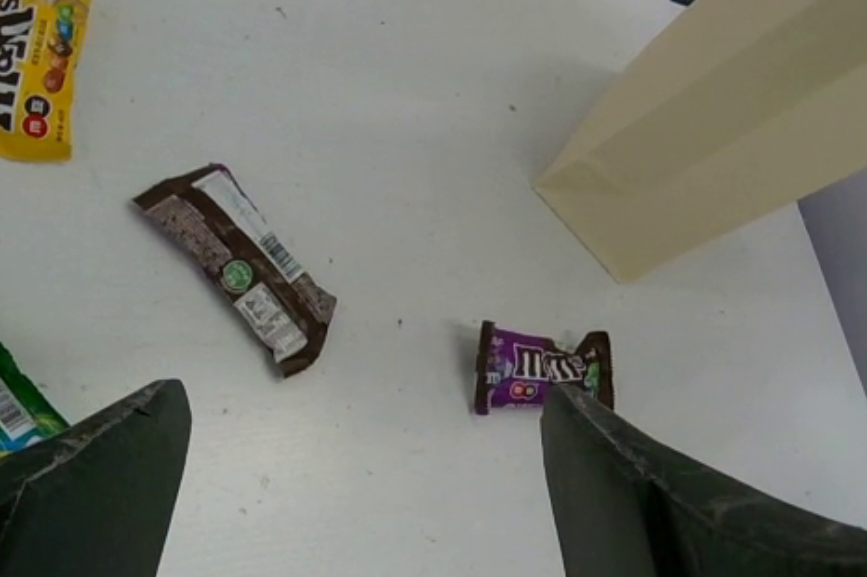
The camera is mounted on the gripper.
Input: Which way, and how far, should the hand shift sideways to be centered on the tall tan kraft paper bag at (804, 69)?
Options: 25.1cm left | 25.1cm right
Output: 25.1cm right
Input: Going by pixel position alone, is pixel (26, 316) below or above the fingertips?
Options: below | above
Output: above
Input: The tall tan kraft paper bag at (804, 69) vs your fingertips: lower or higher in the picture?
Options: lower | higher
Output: higher
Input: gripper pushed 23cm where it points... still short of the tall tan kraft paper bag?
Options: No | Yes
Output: Yes
